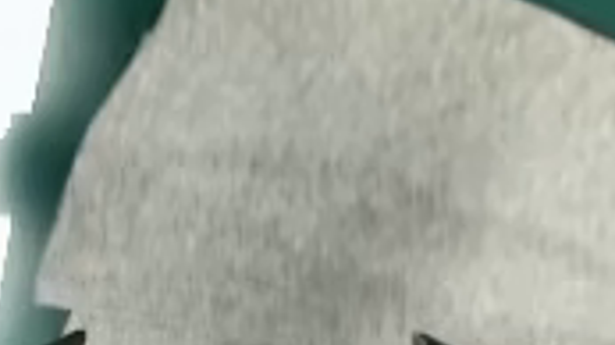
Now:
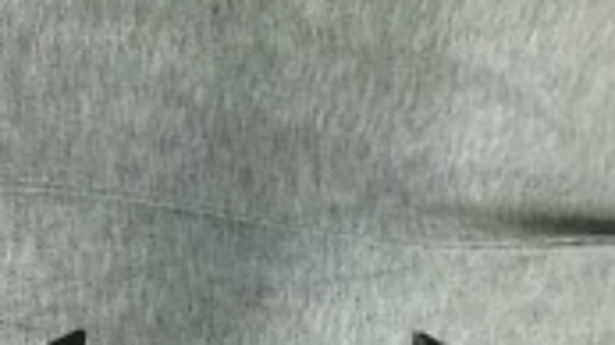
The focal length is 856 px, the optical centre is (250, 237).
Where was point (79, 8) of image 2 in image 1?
[201, 156]
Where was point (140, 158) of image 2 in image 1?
[234, 294]
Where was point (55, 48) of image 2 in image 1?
[171, 188]
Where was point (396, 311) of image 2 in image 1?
out of view
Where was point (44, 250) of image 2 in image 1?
out of view
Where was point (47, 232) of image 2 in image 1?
out of view
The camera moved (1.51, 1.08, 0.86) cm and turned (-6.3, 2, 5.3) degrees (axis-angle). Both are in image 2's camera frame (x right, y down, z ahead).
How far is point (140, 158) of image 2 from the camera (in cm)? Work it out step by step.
In image 1: (234, 294)
Lens distortion: small
Without the rotation = (234, 294) rotated by (6.3, -2, -5.3) degrees = (205, 203)
Shift in x = 205 - 140 = 65 px
Pixels from centre = 205 - 250 = -45 px
Depth = (focal length * move right - pixels from centre * move ahead) / shift = (856 * 1.51 - (-45) * 0.86) / 65 = (1292.56 - (-38.7)) / 65 = 1331.26 / 65 = 20.5 cm
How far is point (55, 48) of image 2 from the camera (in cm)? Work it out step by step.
In image 1: (171, 188)
Lens distortion: small
Without the rotation = (171, 188) rotated by (6.3, -2, -5.3) degrees = (131, 101)
Shift in x = 131 - 55 = 76 px
Pixels from centre = 131 - 250 = -119 px
Depth = (focal length * move right - pixels from centre * move ahead) / shift = (856 * 1.51 - (-119) * 0.86) / 76 = (1292.56 - (-102.34)) / 76 = 1394.9 / 76 = 18.4 cm
